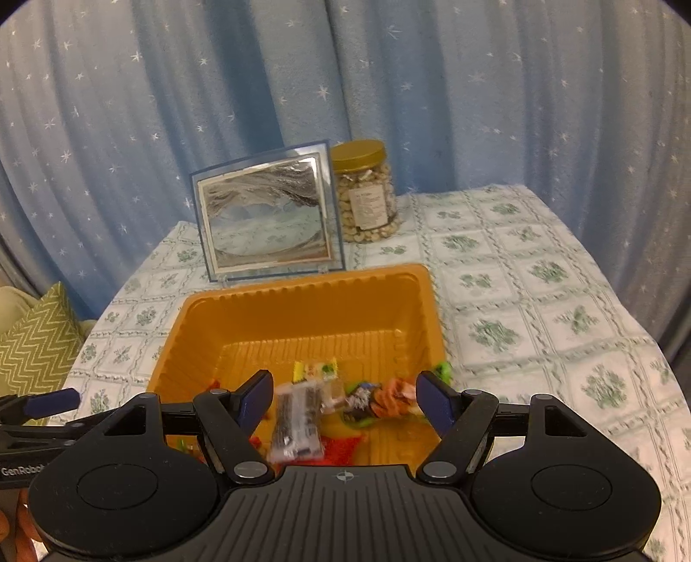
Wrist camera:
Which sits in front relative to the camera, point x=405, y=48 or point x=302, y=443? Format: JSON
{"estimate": "point x=302, y=443"}
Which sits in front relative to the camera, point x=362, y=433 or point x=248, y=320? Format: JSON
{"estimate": "point x=362, y=433"}
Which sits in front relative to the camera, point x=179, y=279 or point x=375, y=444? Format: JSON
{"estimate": "point x=375, y=444"}
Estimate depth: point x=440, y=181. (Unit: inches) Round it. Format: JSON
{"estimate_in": 24}
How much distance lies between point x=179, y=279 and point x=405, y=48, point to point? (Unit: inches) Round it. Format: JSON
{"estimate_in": 23}
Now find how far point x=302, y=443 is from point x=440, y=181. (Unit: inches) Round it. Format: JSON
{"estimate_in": 22}
